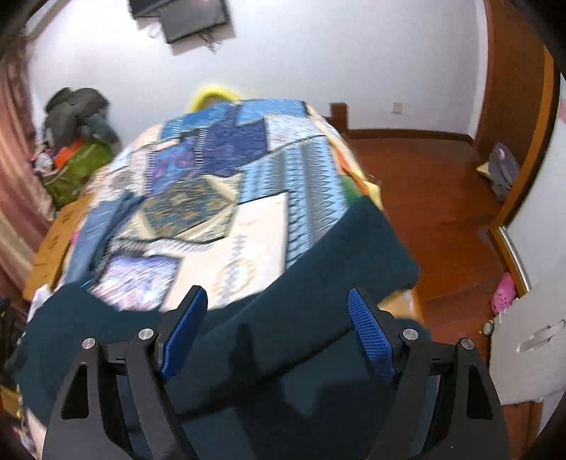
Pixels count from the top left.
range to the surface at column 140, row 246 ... 0.35 metres.
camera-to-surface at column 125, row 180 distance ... 0.58 metres.
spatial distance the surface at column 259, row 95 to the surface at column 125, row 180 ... 1.04 metres.
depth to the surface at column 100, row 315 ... 0.22 metres.
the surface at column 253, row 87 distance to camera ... 1.17 metres.
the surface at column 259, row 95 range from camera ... 1.22 metres.
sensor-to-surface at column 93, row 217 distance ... 0.45 metres.
